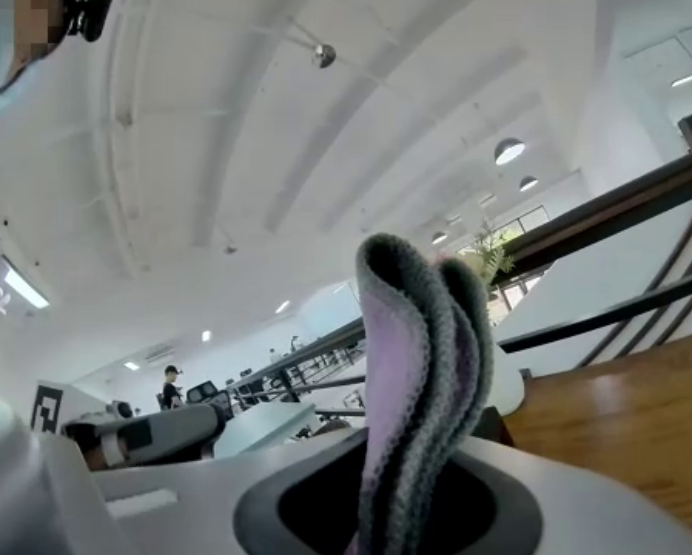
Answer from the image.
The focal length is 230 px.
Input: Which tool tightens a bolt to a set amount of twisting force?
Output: A torque wrench
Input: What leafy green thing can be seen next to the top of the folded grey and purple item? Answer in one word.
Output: Plant
Input: Along the viewing direction, how far away is the spot at (484, 124) (cm)? Round it. Spell it out.
Output: four hundred two centimetres
Input: How far is the spot at (406, 512) from me, looking through this camera (cm)? Round it. Spell it out.
Output: five centimetres
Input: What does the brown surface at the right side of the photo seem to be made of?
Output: It seems to be made of wood.
Input: What distance is the folded cloth @ (423, 390) from the camera at (cm)? Round it. Spell it out.
Output: seven centimetres
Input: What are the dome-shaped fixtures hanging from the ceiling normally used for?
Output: They are normally used to light up the room.
